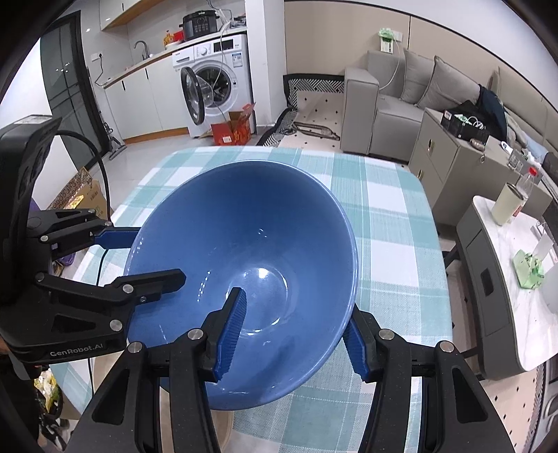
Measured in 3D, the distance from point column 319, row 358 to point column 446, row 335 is twenty-five centimetres.
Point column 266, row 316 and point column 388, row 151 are one hundred thirty-seven centimetres apart.
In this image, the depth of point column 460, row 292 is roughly sixty-eight centimetres.
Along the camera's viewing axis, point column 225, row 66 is one hundred seven centimetres out.
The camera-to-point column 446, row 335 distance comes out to twenty-one centimetres.
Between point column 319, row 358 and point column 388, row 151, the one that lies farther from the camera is point column 388, row 151.
